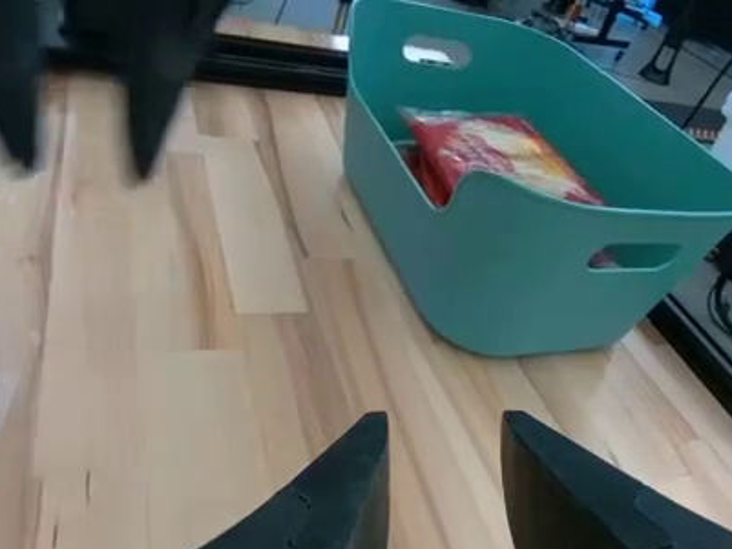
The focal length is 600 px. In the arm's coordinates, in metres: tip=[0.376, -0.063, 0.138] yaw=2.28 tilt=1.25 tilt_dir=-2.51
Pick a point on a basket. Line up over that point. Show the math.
Basket: pixel (519, 274)
Going straight down, the gripper lands: below the image
Gap right in the image ~ 0.070 m
Gap up in the image ~ 0.180 m
Image right, in the arm's axes = (cos(yaw), sin(yaw)) = (cos(2.28), sin(2.28)) = (-0.651, 0.759)
Image up, in the arm's axes = (-sin(yaw), cos(yaw)) = (-0.759, -0.651)
Move = gap right * image right + gap up * image up = 0.070 * (-0.651, 0.759) + 0.180 * (-0.759, -0.651) = (-0.182, -0.064) m
Goal = tip + move = (0.376, -0.063) + (-0.182, -0.064) = (0.194, -0.127) m
Length of the move = sqrt((-0.182)**2 + (-0.064)**2) = 0.193 m
Lined up before moving (within 0.02 m)? 0.193 >= 0.02, so no
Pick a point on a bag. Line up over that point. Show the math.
Bag: pixel (501, 155)
Going straight down, the gripper lands: below the image
Gap right in the image ~ 0.075 m
Gap up in the image ~ 0.312 m
Image right, in the arm's axes = (cos(yaw), sin(yaw)) = (cos(2.28), sin(2.28)) = (-0.651, 0.759)
Image up, in the arm's axes = (-sin(yaw), cos(yaw)) = (-0.759, -0.651)
Move = gap right * image right + gap up * image up = 0.075 * (-0.651, 0.759) + 0.312 * (-0.759, -0.651) = (-0.286, -0.146) m
Goal = tip + move = (0.376, -0.063) + (-0.286, -0.146) = (0.090, -0.209) m
Length of the move = sqrt((-0.286)**2 + (-0.146)**2) = 0.321 m
Lined up before moving (within 0.02 m)? 0.321 >= 0.02, so no
